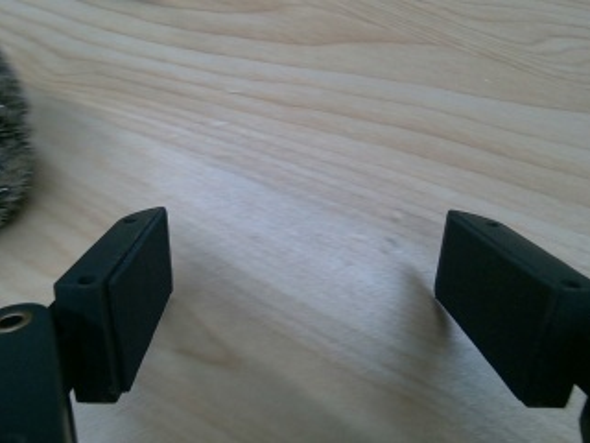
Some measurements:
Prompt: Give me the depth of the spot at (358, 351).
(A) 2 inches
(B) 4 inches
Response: B

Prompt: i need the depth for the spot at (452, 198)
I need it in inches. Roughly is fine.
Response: 5 inches.

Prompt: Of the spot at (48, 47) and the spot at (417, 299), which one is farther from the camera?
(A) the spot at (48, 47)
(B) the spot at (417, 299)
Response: A

